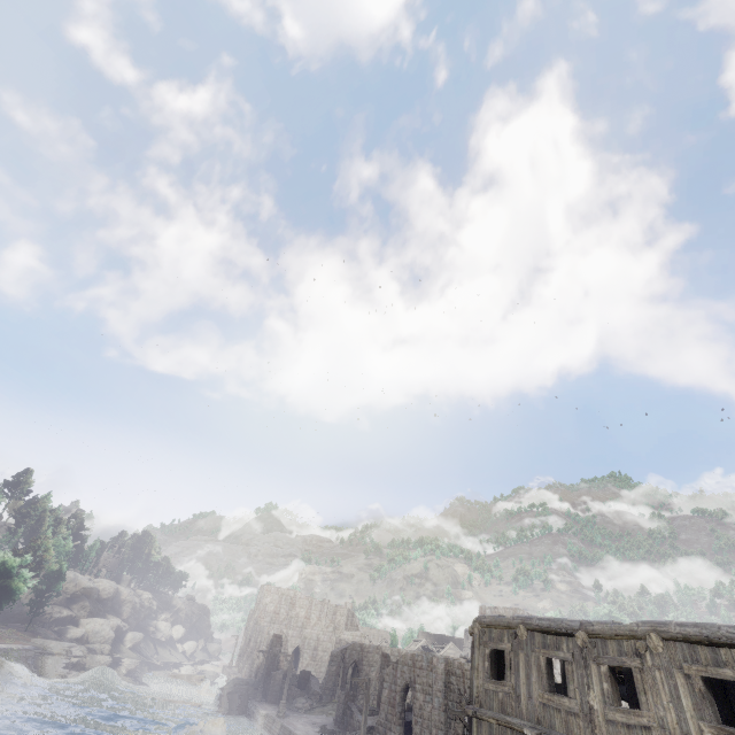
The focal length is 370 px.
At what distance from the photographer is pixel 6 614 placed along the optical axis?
221ft

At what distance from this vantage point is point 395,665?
3203 centimetres

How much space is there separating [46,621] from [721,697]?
102636 millimetres

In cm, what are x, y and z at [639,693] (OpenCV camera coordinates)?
(745, 894, 1009)

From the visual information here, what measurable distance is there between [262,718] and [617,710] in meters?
41.9

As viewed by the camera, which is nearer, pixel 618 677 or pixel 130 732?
pixel 618 677

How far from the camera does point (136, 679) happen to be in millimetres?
62812

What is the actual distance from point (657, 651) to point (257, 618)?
68.9 metres

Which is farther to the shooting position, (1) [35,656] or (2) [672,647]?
(1) [35,656]

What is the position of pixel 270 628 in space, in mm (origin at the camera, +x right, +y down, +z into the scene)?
(-14499, 39035, 54906)

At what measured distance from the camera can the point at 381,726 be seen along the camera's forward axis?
30.6m

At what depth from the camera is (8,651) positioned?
48281 mm

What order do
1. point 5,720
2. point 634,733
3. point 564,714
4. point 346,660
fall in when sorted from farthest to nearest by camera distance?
1. point 346,660
2. point 5,720
3. point 564,714
4. point 634,733

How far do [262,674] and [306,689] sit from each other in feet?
20.0

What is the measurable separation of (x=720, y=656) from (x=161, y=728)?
46064 millimetres

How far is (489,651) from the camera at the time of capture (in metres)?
14.1

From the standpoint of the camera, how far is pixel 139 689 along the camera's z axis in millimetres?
47469

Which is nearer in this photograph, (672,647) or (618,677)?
(672,647)

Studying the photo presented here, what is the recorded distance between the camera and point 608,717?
10383mm

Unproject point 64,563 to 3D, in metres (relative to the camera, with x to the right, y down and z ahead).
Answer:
(-54.04, 34.97, 65.62)

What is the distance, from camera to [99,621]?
79500 millimetres

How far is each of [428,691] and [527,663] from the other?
2111 centimetres

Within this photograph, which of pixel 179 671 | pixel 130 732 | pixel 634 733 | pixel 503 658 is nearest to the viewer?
pixel 634 733
